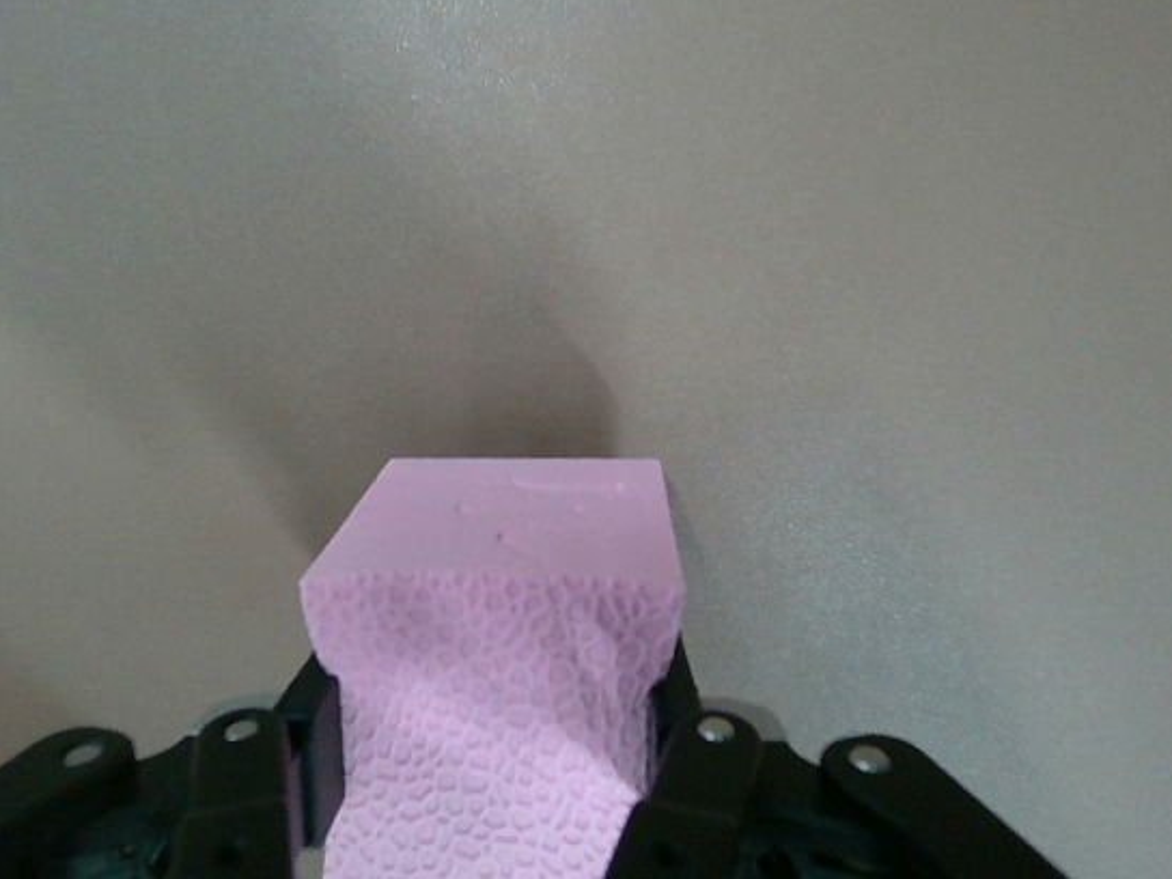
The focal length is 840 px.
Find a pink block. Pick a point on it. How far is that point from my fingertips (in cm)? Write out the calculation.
Where the fingertips would meet: at (503, 686), depth ≈ 16.4 cm
Pink block: at (494, 600), depth ≈ 12.7 cm
Forward = object depth − fingertip depth = 12.7 − 16.4 = -3.7 cm
Right of the fingertips ≈ 0.1 cm
Down from the fingertips ≈ -2.8 cm
Distance = √(forward² + right² + down²) = √((-3.7)² + 0.1² + (-2.8)²) = 4.6 cm
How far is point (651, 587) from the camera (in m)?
0.125
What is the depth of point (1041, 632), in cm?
21.2
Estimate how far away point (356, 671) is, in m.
0.132
